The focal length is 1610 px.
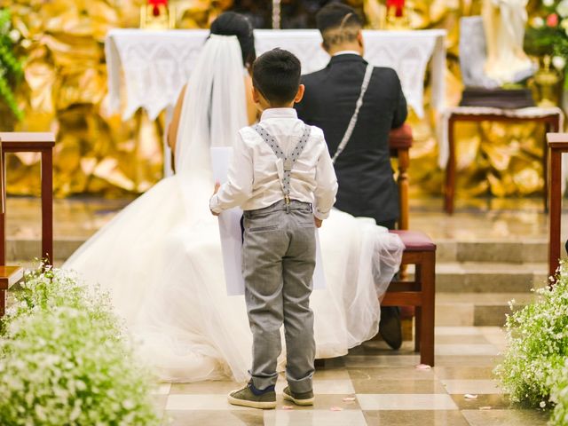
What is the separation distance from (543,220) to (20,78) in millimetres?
5003

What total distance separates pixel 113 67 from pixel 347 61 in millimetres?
3947

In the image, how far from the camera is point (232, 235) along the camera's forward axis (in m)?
6.79

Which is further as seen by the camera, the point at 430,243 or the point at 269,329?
the point at 430,243

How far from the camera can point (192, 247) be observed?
25.5 feet

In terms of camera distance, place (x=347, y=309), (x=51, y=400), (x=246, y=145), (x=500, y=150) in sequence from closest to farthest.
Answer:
1. (x=51, y=400)
2. (x=246, y=145)
3. (x=347, y=309)
4. (x=500, y=150)

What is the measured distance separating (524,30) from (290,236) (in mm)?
8090

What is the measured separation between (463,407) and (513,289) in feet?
10.4

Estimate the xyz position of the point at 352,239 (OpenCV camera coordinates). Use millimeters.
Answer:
(340, 129, 7940)

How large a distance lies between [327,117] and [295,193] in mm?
2045

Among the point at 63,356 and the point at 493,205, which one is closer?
the point at 63,356

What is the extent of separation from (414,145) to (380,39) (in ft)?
8.84

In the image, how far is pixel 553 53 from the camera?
14019 mm

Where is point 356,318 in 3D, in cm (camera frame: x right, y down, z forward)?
(35, 51, 782)

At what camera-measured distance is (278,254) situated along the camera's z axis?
21.3ft

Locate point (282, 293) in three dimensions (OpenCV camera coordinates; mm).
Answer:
(-6, 332, 6646)

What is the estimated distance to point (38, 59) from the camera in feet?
47.4

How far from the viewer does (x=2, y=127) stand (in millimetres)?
14067

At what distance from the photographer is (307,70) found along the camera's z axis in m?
11.9

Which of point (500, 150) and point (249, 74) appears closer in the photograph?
point (249, 74)

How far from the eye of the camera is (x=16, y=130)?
570 inches

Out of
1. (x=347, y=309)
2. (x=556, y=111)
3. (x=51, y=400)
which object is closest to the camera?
(x=51, y=400)

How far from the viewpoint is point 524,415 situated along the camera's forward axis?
6485mm
